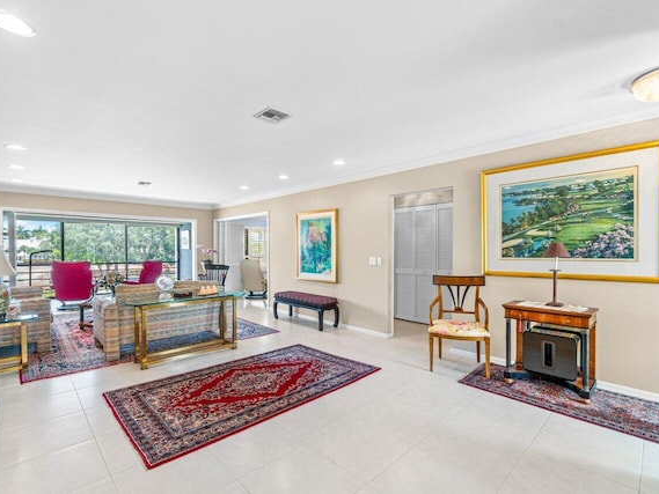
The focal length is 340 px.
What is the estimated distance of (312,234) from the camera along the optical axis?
19.5ft

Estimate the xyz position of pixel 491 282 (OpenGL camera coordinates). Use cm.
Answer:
(182, -40, -386)

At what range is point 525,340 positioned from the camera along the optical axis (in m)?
3.21

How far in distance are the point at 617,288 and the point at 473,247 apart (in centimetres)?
133

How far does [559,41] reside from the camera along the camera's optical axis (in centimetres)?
195

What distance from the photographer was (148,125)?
3098 millimetres

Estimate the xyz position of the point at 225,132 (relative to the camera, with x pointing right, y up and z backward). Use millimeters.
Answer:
(-1047, 1146, -3331)

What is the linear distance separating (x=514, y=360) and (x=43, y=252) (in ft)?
31.8

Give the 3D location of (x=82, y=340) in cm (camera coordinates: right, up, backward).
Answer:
(-337, -128, -448)

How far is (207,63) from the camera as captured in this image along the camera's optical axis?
2069mm

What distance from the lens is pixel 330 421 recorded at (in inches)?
98.2

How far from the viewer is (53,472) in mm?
1858

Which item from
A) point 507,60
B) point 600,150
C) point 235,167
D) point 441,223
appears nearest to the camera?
point 507,60

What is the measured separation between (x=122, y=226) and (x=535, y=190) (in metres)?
9.30

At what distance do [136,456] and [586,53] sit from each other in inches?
145

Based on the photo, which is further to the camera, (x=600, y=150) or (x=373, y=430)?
(x=600, y=150)

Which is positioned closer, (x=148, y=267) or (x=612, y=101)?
(x=612, y=101)

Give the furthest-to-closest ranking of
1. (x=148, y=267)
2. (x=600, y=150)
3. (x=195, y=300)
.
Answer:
1. (x=148, y=267)
2. (x=195, y=300)
3. (x=600, y=150)

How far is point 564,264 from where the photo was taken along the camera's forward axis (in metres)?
3.34

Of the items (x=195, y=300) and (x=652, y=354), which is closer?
(x=652, y=354)

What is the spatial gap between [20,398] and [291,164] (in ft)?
12.2

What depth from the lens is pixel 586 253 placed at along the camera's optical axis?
321 centimetres

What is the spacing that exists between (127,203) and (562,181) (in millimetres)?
7843
